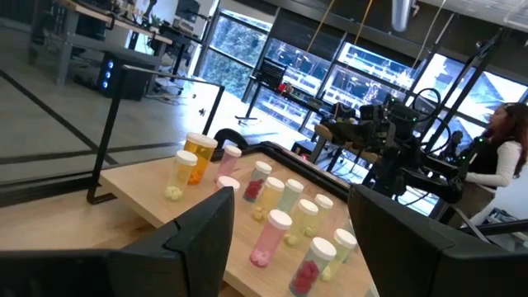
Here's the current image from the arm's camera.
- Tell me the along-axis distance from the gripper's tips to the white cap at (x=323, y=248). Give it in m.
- about 0.124 metres
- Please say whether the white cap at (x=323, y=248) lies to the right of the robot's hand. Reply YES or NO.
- YES
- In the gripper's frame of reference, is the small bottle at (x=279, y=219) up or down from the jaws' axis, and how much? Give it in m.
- down 0.109 metres
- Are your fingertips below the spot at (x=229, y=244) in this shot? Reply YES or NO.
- NO
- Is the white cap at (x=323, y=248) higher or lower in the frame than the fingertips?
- lower
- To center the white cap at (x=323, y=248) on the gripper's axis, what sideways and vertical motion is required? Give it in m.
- right 0.048 metres and down 0.130 metres
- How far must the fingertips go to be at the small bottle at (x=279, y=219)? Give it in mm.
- about 181 millimetres
